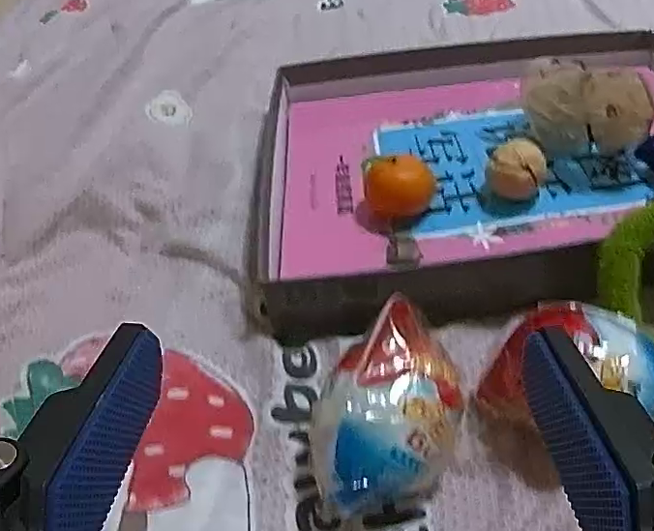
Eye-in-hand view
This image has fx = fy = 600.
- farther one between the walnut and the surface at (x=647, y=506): The walnut
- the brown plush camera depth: 30.6 cm
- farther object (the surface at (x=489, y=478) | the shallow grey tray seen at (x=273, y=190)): The shallow grey tray seen at (x=273, y=190)
